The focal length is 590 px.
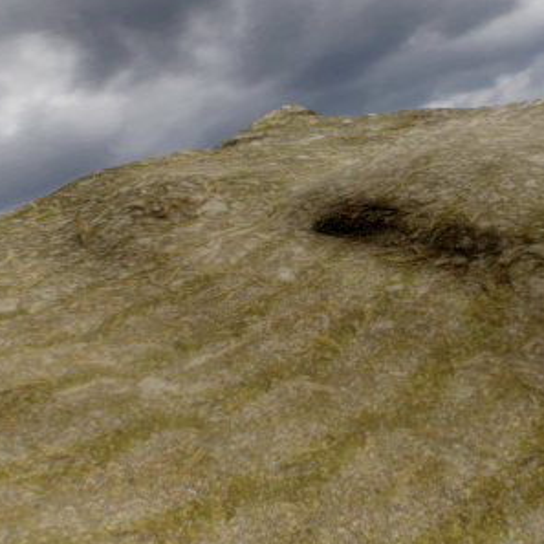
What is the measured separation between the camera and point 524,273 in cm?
1519

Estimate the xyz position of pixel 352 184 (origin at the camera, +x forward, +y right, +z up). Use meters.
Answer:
(23.28, 3.31, 3.64)

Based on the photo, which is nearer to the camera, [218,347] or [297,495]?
[297,495]

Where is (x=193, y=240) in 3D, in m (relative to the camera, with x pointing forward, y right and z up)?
(24.00, -3.12, 1.39)

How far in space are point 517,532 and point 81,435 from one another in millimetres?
8534

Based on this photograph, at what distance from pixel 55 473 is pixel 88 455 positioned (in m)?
0.73

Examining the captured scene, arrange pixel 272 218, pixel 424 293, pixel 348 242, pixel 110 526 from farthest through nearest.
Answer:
pixel 272 218 > pixel 348 242 > pixel 424 293 > pixel 110 526

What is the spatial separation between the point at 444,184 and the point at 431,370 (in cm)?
879

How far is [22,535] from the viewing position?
9572 millimetres

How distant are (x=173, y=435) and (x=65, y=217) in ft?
69.1

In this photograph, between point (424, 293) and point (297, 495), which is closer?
point (297, 495)

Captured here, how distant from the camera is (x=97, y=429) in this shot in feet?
43.1

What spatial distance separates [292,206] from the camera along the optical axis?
25.2m

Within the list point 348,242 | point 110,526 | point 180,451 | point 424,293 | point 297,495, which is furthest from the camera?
point 348,242

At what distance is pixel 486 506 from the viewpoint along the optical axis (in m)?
10.2

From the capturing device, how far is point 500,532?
9.63 m

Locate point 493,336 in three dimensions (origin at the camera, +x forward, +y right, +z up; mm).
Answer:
(14004, 5336, -1469)

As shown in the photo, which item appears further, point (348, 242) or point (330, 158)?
point (330, 158)

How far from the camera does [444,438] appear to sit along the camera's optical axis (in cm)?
1178

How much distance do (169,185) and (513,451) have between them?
2176cm

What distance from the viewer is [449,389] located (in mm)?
13144

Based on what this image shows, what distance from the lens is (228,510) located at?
10.5 meters

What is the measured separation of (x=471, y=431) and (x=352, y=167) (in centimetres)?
1553
